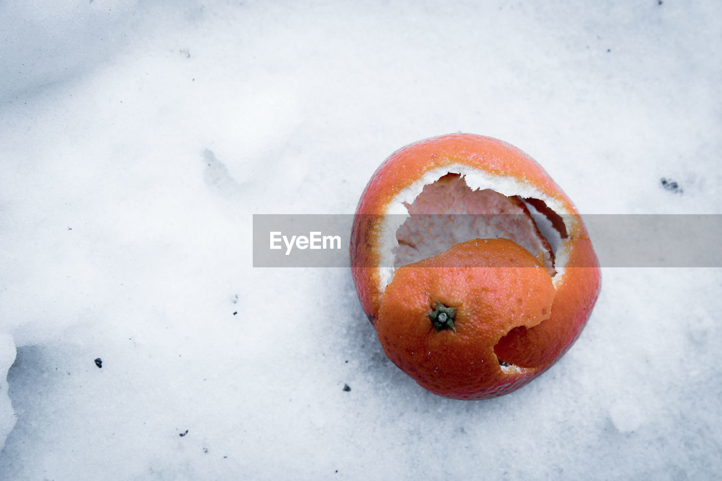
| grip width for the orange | 6.5 centimetres |
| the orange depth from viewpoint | 15.5 centimetres |
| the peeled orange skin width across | 6.6 centimetres |
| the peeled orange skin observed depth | 16.3 centimetres |
